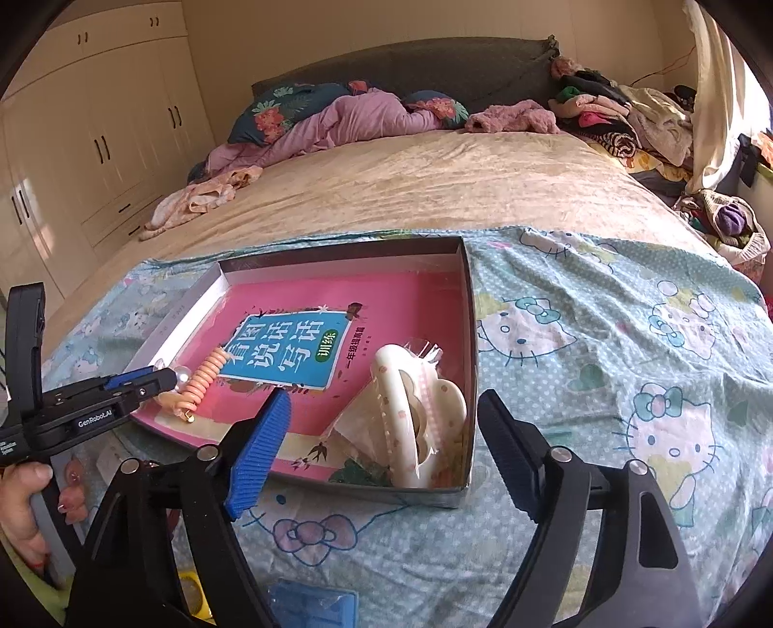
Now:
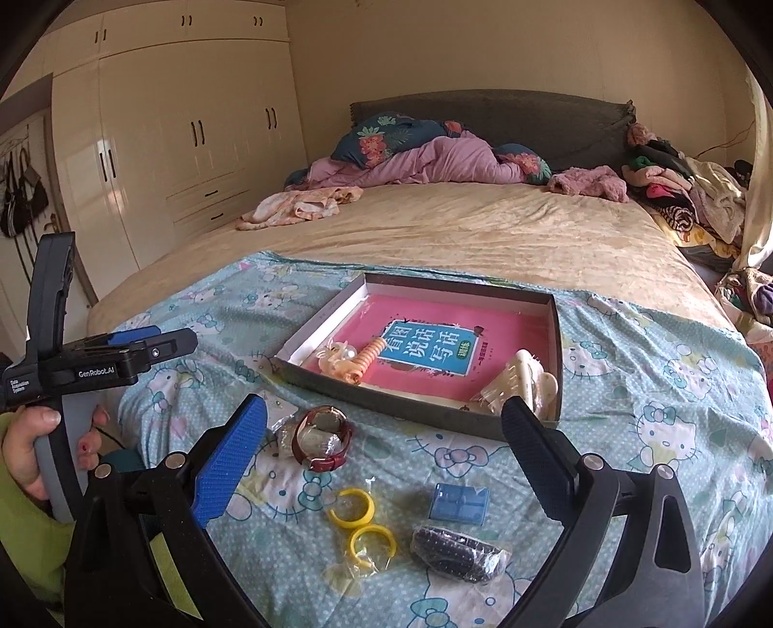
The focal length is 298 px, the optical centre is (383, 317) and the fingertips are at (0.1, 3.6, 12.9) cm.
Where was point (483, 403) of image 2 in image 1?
[342, 441]
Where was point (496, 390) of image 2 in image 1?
[363, 416]
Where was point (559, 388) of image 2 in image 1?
[469, 406]
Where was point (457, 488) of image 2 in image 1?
[298, 596]
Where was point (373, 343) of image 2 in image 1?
[206, 358]
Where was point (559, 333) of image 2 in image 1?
[472, 295]
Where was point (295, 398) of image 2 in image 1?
[136, 451]
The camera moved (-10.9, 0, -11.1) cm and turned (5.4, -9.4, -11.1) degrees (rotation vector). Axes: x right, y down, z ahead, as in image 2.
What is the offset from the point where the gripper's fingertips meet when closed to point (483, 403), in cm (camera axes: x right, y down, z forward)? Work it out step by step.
Match in image 1: (342, 441)
Lens distortion: too large to triangulate
Depth by eye ≈ 27.2 cm
Right of the camera ≈ 9.8 cm
Down from the camera ≈ 8.4 cm
From the fingertips = (right, down, depth) − fingertips = (9.8, 8.4, 27.2) − (0.1, 3.6, 12.9) = (9.7, 4.8, 14.3) cm
Is that point where the fingertips would close? no
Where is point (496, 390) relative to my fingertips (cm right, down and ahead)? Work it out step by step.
Match in image 1: (363, 416)
Lens distortion: too large to triangulate
Depth by eye ≈ 26.7 cm
Right of the camera ≈ 10.9 cm
Down from the camera ≈ 7.1 cm
From the fingertips = (right, down, depth) − fingertips = (10.9, 7.1, 26.7) − (0.1, 3.6, 12.9) = (10.8, 3.5, 13.8) cm
Is that point where the fingertips would close? no
